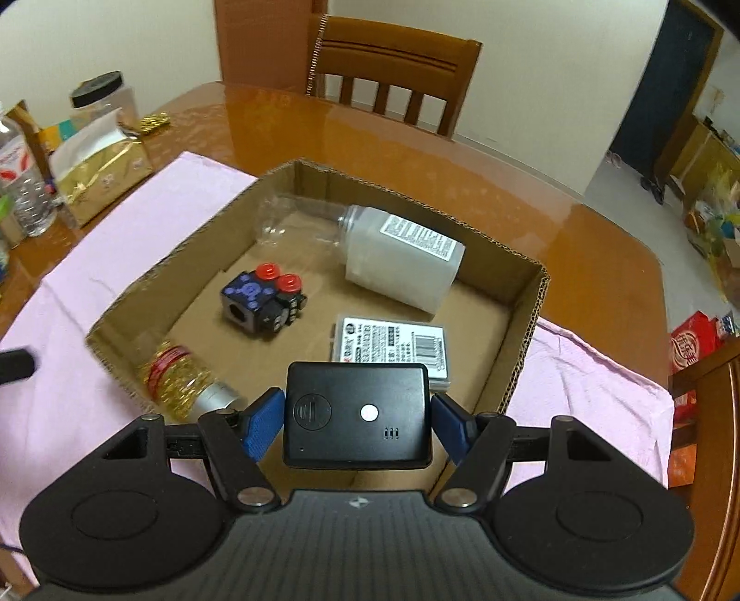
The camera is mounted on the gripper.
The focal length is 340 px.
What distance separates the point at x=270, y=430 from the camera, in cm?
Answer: Looks like 11.9 cm.
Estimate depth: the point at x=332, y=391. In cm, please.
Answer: I'd say 13.8 cm.
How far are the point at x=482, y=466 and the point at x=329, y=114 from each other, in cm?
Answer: I'd say 56.7 cm.
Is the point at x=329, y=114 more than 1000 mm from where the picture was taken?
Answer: nope
